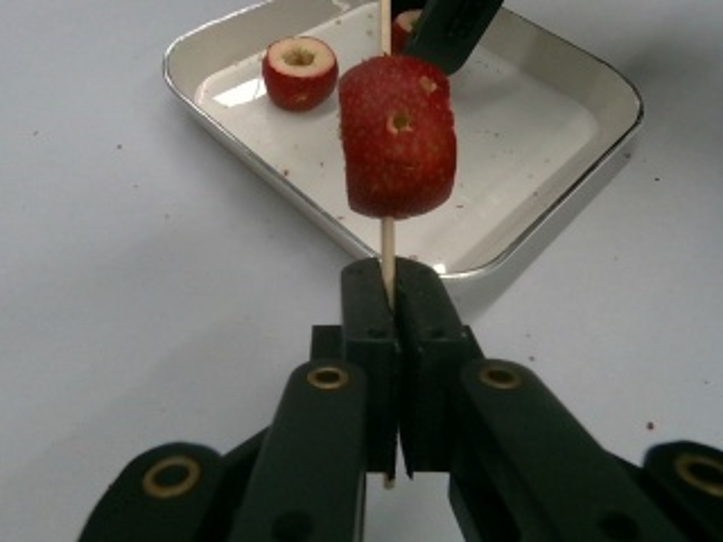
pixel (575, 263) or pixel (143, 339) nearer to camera Pixel (143, 339) is nearer the lens.
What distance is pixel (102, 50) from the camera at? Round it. Roughly 21 centimeters.
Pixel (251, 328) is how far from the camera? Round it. Around 14 centimeters.
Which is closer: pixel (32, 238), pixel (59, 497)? Pixel (59, 497) sits closer.
